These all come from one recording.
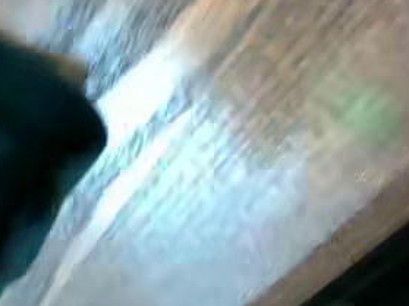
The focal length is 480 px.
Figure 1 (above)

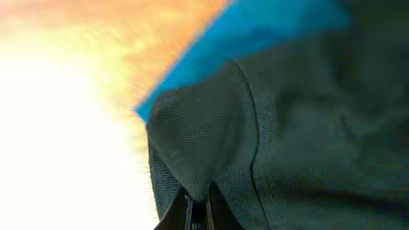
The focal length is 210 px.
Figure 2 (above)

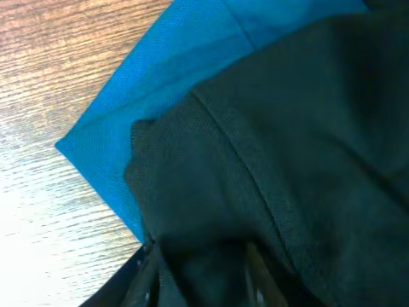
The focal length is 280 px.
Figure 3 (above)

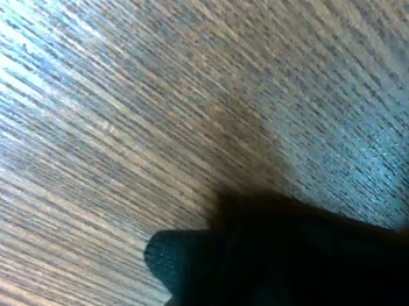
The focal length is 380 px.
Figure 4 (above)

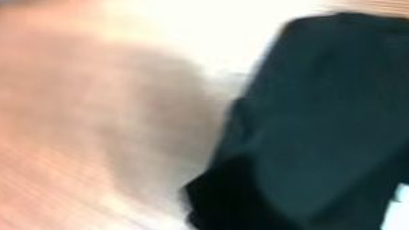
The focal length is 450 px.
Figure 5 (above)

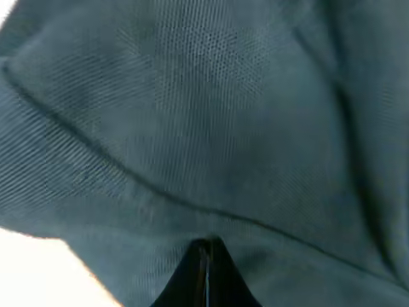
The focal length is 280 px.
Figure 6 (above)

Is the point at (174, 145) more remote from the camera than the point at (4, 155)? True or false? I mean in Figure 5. false
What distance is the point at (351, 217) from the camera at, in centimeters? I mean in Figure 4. The point at (351, 217) sits about 8.5 cm away.
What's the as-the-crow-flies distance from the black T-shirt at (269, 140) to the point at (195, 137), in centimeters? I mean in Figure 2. Approximately 5.5 cm.
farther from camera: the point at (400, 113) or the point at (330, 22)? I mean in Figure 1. The point at (400, 113), I'd say.
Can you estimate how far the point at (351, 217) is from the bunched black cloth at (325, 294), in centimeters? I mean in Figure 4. Just about 1.9 cm.
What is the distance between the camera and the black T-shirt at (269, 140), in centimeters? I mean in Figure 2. It's 13.9 cm away.
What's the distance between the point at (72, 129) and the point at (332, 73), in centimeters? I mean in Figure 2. Just about 19.8 cm.
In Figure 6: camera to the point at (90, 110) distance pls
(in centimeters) It's 9.4 cm away.
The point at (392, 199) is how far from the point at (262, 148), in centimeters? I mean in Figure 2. It comes to 9.8 cm.
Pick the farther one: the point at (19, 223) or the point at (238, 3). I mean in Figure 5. Farther: the point at (19, 223)
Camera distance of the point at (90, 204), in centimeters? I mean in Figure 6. Close to 10.3 cm.
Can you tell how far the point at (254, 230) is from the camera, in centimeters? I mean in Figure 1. The point at (254, 230) sits about 12.3 cm away.
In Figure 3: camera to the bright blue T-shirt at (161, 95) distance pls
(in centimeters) About 12.6 cm from the camera.
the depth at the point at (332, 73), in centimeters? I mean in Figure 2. It's 14.9 cm away.
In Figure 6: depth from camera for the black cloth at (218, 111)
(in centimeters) Maybe 9.9 cm.
